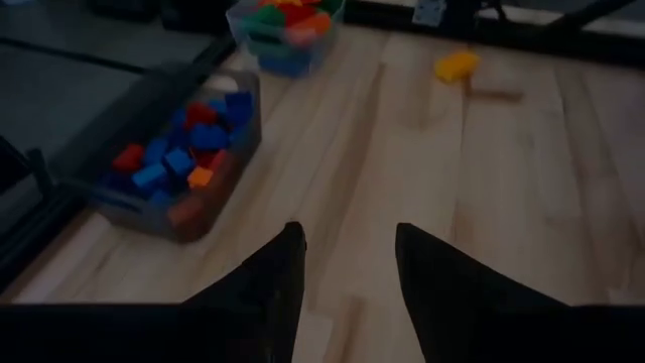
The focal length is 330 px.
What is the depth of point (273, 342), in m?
0.065
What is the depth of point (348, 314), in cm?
28.4
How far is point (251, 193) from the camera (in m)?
0.367
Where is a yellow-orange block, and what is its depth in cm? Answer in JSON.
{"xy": [456, 66], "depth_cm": 50.4}
